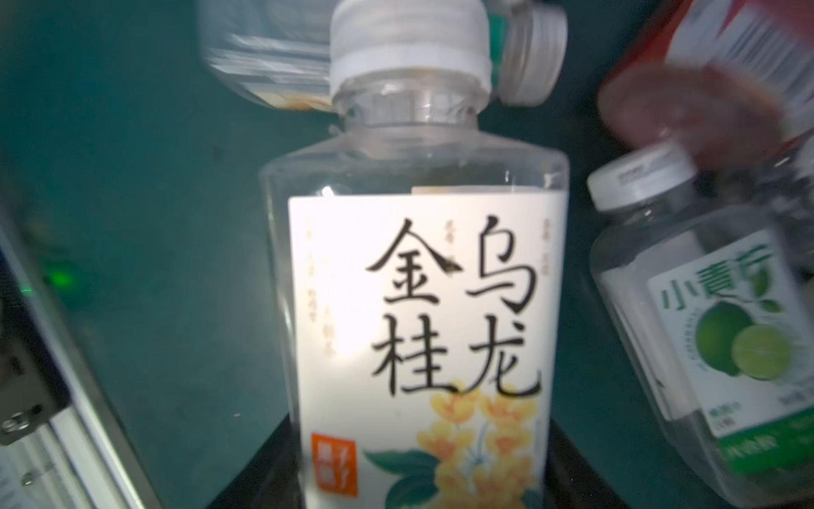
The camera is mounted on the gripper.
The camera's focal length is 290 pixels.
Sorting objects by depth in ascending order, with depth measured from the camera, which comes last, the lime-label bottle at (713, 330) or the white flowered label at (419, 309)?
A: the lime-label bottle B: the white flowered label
A
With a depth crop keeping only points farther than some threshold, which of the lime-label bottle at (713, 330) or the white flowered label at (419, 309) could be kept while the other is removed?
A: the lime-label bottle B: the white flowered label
A
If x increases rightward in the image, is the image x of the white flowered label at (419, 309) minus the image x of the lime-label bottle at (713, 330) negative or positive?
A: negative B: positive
A
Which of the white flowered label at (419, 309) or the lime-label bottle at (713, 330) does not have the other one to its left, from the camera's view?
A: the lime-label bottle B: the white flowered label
B
